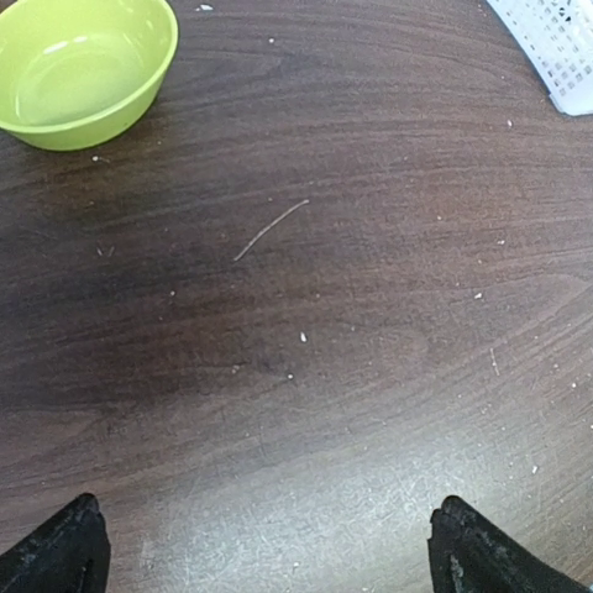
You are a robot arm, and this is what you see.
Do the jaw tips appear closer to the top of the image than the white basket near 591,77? no
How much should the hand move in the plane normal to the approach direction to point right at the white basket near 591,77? right: 10.5 in, up: 6.5 in
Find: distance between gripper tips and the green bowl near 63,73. 10.0 in
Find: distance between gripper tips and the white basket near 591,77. 15.3 in
